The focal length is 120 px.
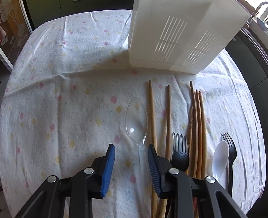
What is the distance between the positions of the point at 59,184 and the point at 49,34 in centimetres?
29.9

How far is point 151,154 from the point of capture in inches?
4.07

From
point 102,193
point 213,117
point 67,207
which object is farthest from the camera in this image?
point 213,117

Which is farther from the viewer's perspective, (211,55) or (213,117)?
(213,117)

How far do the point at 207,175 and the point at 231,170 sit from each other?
0.059 meters

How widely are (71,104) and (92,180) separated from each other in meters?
0.106

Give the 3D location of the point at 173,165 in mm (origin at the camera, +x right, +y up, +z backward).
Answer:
(46, -64, -126)

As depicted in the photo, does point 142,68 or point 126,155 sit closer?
point 126,155

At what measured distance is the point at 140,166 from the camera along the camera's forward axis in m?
0.130

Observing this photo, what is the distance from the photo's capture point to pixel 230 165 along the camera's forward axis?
144 millimetres

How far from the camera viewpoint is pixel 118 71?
17.5cm

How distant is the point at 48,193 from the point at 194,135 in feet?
0.573

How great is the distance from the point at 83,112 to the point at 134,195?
116mm

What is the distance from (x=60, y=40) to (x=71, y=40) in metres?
0.029

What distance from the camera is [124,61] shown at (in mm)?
184

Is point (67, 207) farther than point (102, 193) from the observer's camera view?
Yes

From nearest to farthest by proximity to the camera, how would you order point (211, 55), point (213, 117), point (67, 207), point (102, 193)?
1. point (102, 193)
2. point (67, 207)
3. point (211, 55)
4. point (213, 117)

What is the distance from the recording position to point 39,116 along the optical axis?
130 millimetres

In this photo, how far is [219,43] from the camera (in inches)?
4.87

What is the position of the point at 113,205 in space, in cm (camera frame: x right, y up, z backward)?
(-2.3, -10.8, -10.7)

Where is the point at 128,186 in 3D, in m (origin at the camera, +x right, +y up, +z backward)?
(-0.006, -0.086, -0.119)

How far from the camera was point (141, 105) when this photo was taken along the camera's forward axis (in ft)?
0.524

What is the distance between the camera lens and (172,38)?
0.129 meters
